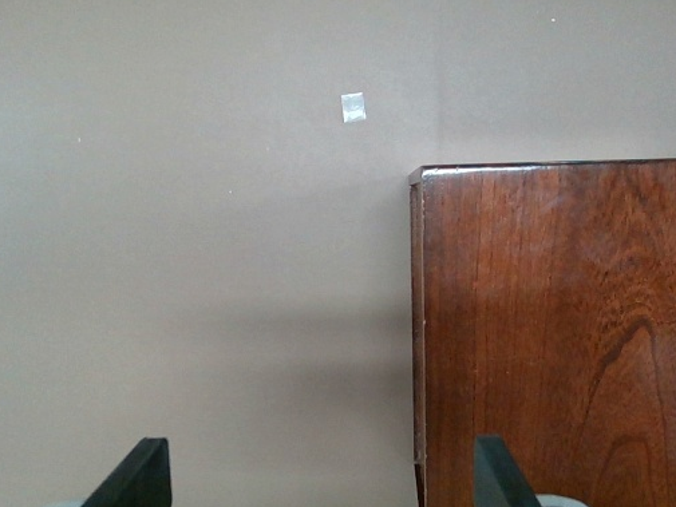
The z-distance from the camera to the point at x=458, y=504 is 39 centimetres.
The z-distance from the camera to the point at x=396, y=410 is 60 centimetres.
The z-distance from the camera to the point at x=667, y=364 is 37 centimetres.
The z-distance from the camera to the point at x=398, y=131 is 56 centimetres.
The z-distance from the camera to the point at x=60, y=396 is 63 centimetres.
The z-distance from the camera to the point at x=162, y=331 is 61 centimetres.
